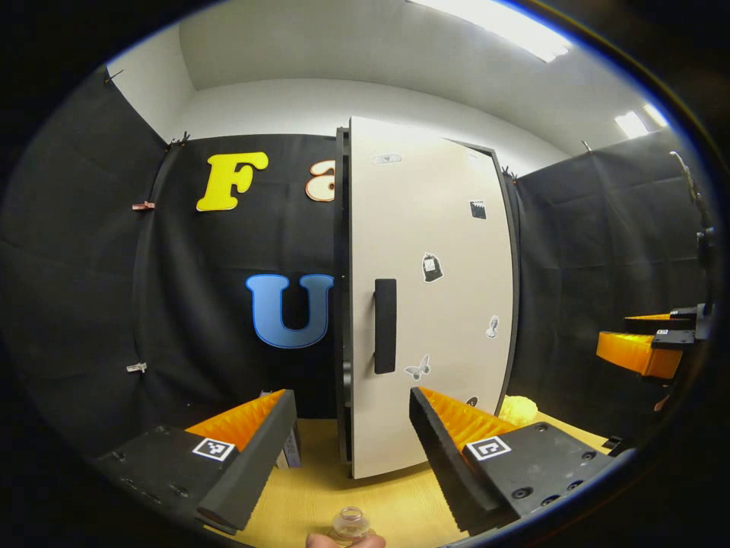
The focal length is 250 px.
Operator: From the camera, how far is the spot at pixel [346, 389] (cm)?
Robot: 41.2
Operator: How far is the spot at pixel [468, 140] away from the spot at pixel [194, 412] (cm)?
Robot: 209.6
Operator: The spot at pixel [228, 345] vs the spot at pixel [304, 113], which is nearer the lens?
Robot: spot at pixel [228, 345]
